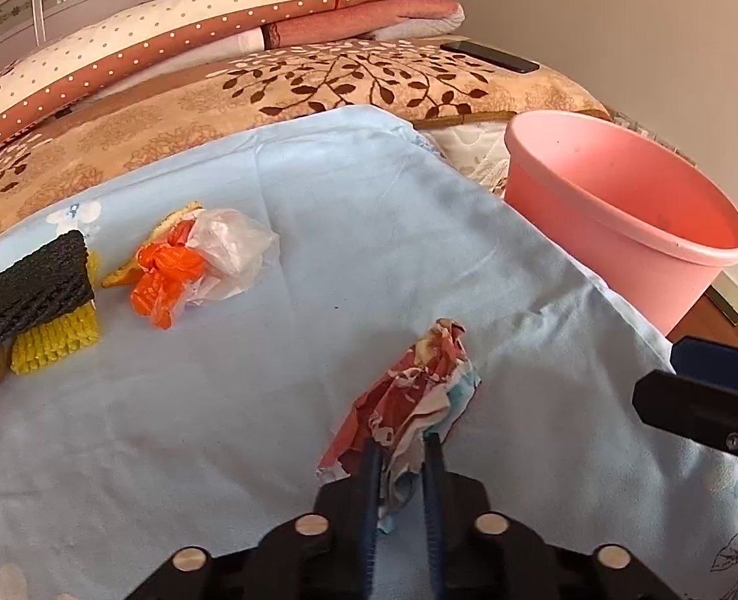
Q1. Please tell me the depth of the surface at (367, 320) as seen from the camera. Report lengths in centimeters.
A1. 18.2

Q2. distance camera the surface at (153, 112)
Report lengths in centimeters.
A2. 36.5

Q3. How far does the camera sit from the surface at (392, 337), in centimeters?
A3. 17.5

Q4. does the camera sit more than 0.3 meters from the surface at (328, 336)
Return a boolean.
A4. False

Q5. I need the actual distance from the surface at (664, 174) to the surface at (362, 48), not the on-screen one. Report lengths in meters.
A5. 0.454

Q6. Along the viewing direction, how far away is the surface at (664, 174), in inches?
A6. 12.3

